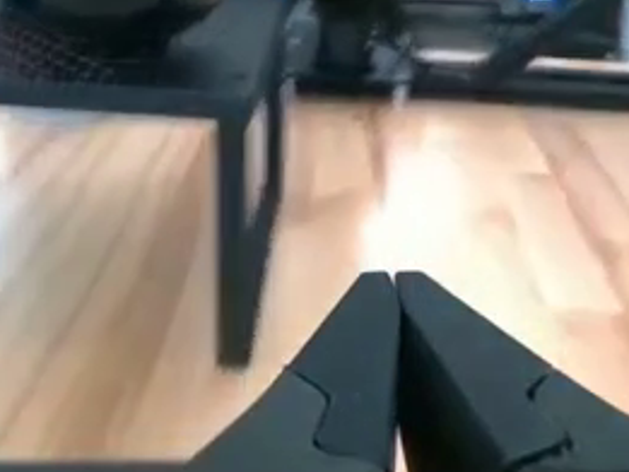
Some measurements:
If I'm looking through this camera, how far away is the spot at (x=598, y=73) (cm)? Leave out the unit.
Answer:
78.8
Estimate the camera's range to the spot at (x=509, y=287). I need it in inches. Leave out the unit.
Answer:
17.8
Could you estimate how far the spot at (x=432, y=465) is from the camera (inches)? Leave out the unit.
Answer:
3.3
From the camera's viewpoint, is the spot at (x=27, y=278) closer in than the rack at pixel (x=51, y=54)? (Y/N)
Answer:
N
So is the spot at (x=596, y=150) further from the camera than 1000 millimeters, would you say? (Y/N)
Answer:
N
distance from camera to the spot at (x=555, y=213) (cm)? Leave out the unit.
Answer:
54.3
